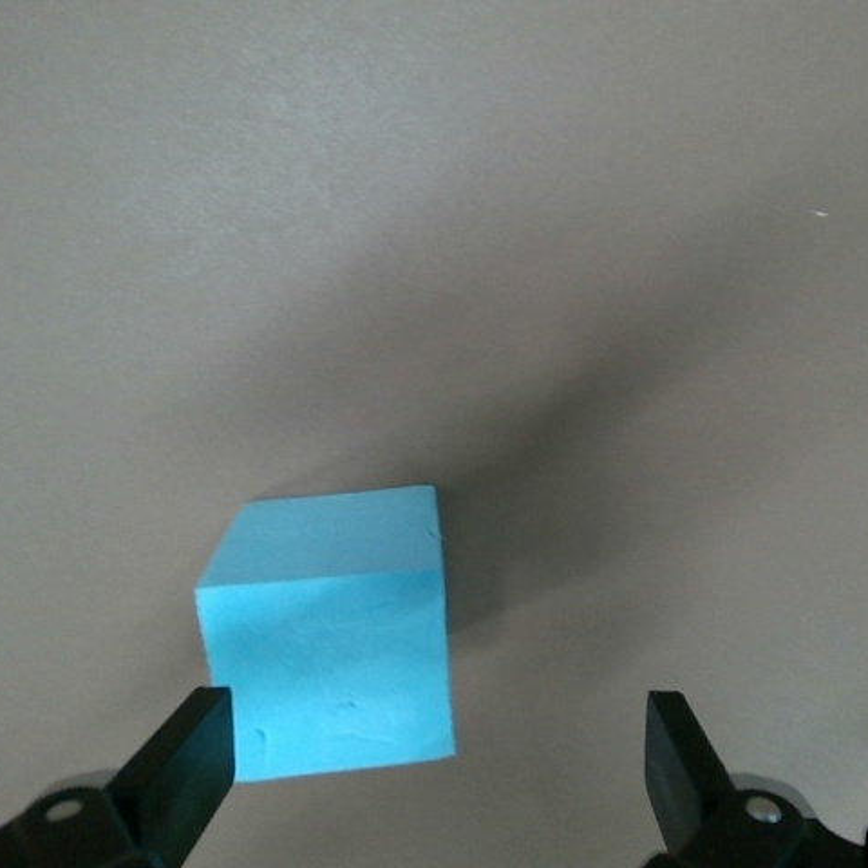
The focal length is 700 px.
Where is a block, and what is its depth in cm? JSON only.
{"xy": [322, 588], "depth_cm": 17.3}
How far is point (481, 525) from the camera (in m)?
0.24
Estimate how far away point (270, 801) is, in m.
0.26
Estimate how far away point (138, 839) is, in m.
0.11
